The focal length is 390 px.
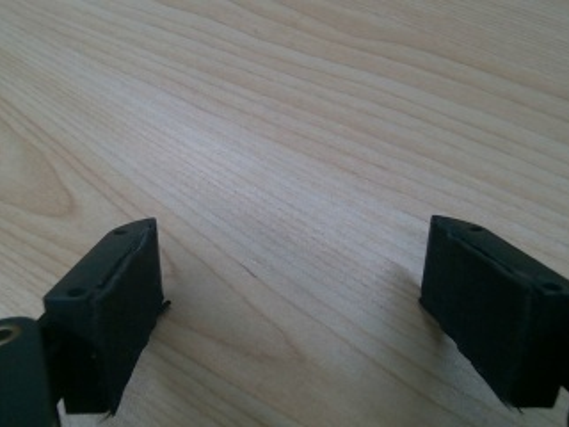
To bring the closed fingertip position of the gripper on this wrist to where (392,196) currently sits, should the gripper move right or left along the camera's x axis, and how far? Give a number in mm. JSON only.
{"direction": "right", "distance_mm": 32}

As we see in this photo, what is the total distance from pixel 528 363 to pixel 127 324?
0.07 meters

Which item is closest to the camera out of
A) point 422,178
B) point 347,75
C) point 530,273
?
point 530,273

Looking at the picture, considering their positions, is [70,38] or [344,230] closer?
[344,230]

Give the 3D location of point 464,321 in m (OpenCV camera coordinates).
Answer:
(0.036, 0.021, 0.079)

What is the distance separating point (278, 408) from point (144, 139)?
0.309ft

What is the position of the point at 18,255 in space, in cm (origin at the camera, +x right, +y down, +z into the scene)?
(-7.8, 1.2, 10.8)

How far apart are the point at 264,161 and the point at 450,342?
77 mm

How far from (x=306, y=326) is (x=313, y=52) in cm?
10.9

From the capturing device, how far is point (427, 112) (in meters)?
0.14

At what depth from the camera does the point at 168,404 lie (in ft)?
0.31

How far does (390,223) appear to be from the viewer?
12.1cm

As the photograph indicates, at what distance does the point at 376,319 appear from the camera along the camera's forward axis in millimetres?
107

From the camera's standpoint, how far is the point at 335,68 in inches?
6.02

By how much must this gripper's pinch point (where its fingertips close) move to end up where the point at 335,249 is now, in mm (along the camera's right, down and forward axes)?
(13, 4, 3)

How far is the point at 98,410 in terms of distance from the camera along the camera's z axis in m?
0.06

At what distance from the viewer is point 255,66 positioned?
15.2cm

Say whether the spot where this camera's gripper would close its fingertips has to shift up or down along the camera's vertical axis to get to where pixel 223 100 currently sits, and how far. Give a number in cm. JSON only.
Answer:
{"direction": "up", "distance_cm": 4.8}

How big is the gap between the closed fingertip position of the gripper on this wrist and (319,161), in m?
0.03

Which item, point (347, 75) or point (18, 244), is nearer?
point (18, 244)

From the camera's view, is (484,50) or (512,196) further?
(484,50)

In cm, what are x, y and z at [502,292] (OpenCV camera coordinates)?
(3.7, 1.4, 6.9)

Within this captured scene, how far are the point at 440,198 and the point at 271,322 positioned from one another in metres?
0.07

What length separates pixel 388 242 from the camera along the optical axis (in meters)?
0.12

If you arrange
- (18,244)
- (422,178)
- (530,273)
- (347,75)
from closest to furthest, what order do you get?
1. (530,273)
2. (18,244)
3. (422,178)
4. (347,75)

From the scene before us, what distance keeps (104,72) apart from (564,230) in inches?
6.66

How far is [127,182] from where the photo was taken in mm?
123
